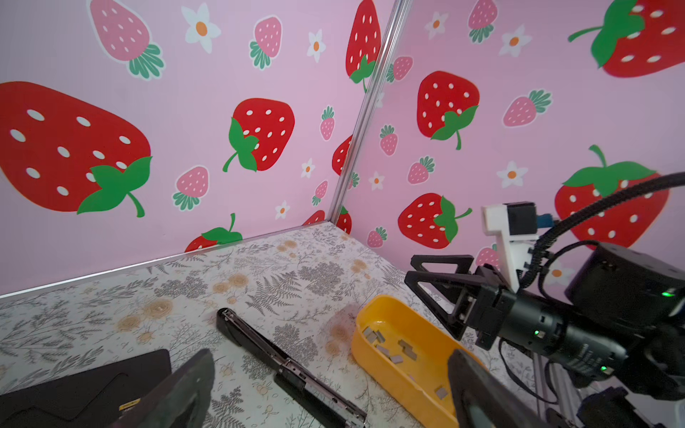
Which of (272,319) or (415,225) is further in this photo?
(415,225)

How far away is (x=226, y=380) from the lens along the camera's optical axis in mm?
348

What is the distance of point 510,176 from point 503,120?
0.136 meters

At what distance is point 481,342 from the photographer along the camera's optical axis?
25.0cm

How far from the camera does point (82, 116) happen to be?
34.9 centimetres

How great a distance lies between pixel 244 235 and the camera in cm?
68.6

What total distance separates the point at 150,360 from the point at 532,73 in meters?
0.917

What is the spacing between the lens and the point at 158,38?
1.226 feet

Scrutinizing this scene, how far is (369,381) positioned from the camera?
41.8 centimetres

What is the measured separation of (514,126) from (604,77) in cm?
16.2

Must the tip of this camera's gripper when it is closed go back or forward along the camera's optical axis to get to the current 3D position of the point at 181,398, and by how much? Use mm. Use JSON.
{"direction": "back", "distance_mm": 21}

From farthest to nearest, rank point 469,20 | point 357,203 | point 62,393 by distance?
point 357,203, point 469,20, point 62,393

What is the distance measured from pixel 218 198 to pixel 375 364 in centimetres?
47.5

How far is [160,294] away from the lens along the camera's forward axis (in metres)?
0.433

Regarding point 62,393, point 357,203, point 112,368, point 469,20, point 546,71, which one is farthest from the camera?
point 357,203

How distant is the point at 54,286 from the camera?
38.9 cm

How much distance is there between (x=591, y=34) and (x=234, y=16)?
0.730 meters

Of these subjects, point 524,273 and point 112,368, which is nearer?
point 524,273

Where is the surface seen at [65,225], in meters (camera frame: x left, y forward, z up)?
(0.431, 0.384, 0.000)

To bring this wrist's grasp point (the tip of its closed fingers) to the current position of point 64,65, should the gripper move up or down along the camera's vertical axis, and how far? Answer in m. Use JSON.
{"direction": "up", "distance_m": 0.249}

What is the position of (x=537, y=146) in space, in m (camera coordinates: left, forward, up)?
(-0.504, 0.588, 0.178)

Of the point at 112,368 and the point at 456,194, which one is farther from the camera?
the point at 456,194

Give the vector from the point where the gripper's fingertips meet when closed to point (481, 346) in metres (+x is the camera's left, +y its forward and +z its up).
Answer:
(-0.158, 0.157, -0.070)

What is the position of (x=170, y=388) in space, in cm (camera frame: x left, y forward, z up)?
(4.9, 7.1, -4.6)

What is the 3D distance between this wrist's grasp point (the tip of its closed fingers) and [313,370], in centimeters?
35.9

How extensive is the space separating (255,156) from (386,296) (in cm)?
44.6

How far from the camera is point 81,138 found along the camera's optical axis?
35.7 centimetres
